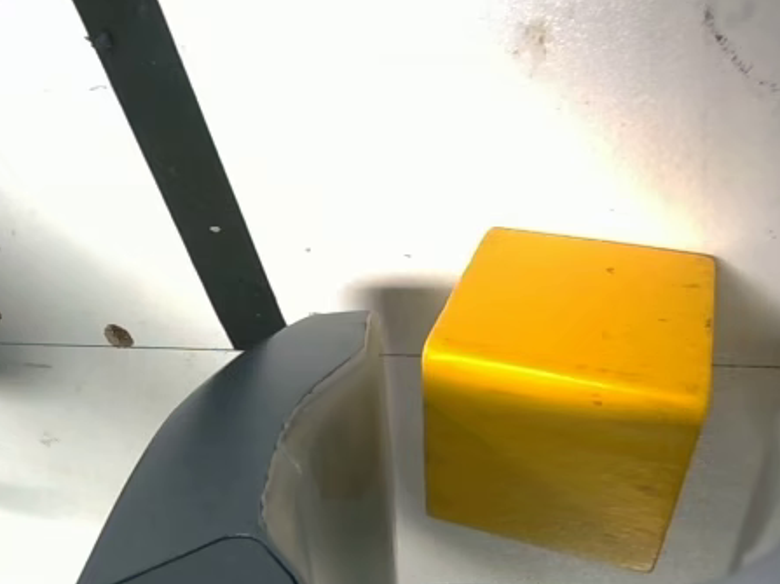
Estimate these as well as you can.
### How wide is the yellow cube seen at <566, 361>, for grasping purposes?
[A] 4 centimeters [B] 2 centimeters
A

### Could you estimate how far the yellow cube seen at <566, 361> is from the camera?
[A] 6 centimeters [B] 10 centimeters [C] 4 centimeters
B

